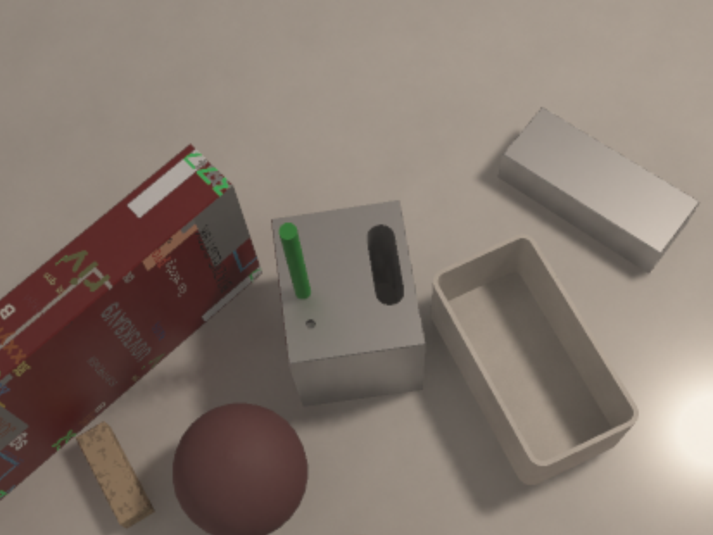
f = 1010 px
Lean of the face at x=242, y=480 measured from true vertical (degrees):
68 deg
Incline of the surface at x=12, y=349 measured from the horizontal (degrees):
0 deg
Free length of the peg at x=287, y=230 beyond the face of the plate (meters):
0.070m
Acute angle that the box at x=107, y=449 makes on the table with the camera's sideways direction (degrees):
58 deg
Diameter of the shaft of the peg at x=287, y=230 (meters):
0.008m
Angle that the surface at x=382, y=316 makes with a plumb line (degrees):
90 deg
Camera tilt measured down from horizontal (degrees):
67 deg
